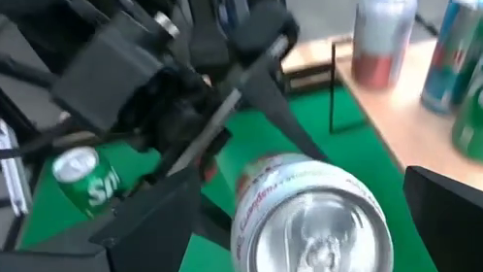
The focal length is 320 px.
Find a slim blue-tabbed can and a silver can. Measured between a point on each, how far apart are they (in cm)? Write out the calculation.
Slim blue-tabbed can: pixel (480, 0), depth ≈ 28.0 cm
Silver can: pixel (388, 3), depth ≈ 32.7 cm
Offset in the image plane ≈ 6.9 cm
Depth offset = 32.7 - 28.0 = 4.7 cm
Straight-line distance = √(offset in the image plane² + depth offset²) = √(6.9² + 4.7²) = 8.3 cm
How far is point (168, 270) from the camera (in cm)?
8.3
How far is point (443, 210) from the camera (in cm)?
8.5
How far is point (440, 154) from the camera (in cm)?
32.7
